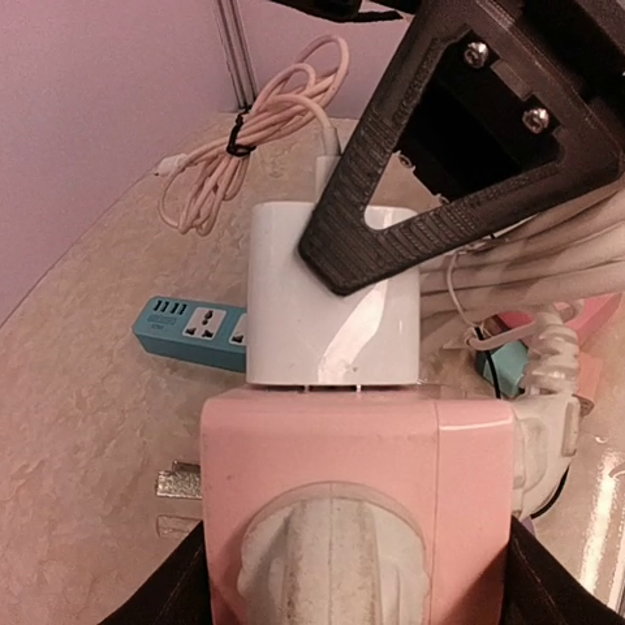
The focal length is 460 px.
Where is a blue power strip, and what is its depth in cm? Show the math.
Pixel: (201, 332)
Opposite edges: (187, 360), (197, 302)
Span in pixels = √((197 - 187)² + (360 - 302)²) = 59 px
Real span ≈ 5.4 cm
Distance = focal length · real span / span in pixels = 460 · 5.4 / 59 = 42.1 cm
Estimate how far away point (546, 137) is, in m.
0.10
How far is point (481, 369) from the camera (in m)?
0.37
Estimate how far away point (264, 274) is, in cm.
10.2
